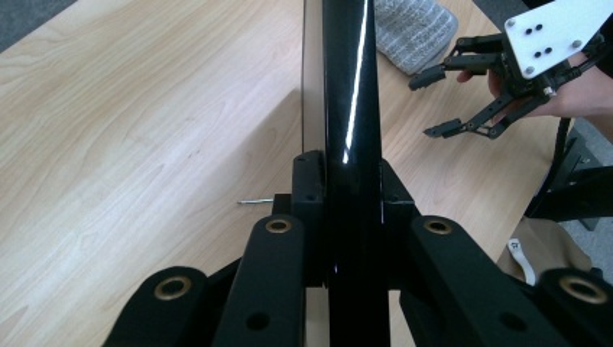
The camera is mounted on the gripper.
[request] Distance of the surface at (x=294, y=35) from the lens? No need to be exact.
[reply] roughly 400 millimetres
[request] depth from camera for the surface at (x=216, y=224)
No need to be exact.
[reply] roughly 343 millimetres
[request] Tell me how far into the scene the surface at (x=359, y=273) sits, measured from the camera. No need to be exact.
[reply] roughly 76 millimetres
[request] Please give distance of the surface at (x=142, y=60) from the surface at (x=359, y=273). No need to be exact.
[reply] roughly 366 millimetres
[request] Any idea how far the surface at (x=216, y=224) is from the surface at (x=467, y=281)? No need to be exact.
[reply] roughly 315 millimetres
[request] What's the camera depth reading for the surface at (x=467, y=281)? No need to be exact.
[reply] roughly 58 millimetres
